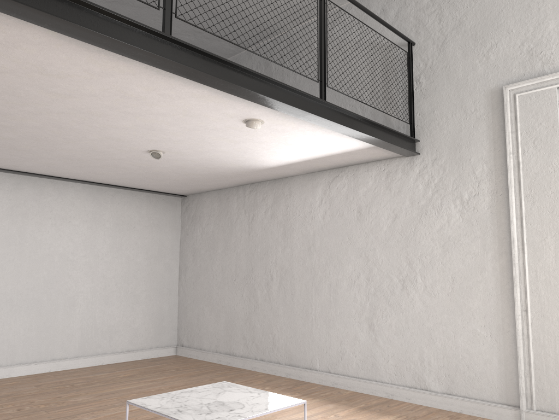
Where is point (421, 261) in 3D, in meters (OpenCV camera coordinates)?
(1.41, 0.47, 4.81)

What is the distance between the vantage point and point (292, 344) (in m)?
5.86

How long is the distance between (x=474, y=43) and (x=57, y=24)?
3788 mm

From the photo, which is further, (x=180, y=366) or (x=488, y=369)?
(x=180, y=366)

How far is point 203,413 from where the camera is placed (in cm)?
294

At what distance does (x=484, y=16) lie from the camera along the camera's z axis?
4599mm

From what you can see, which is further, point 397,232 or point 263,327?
point 263,327

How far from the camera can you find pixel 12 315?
5.85 m

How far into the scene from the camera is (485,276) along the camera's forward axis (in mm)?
4367

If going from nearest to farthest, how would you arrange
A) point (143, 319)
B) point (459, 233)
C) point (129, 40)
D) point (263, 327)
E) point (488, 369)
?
point (129, 40) < point (488, 369) < point (459, 233) < point (263, 327) < point (143, 319)

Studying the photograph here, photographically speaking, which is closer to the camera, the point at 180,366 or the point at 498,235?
the point at 498,235

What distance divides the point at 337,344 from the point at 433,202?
191cm

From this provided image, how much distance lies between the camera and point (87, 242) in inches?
260

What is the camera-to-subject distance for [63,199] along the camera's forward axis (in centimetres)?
641

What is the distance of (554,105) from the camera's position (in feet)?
13.5

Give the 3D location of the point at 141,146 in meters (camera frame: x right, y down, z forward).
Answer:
(-1.35, -0.66, 4.74)

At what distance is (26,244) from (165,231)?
202 cm

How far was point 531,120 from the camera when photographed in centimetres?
422

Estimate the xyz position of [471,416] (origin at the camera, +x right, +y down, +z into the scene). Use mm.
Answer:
(1701, 1785, 4279)

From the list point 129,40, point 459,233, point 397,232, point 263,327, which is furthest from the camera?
point 263,327

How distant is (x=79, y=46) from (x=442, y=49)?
359 centimetres

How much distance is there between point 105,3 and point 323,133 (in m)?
3.44

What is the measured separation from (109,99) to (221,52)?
396 cm
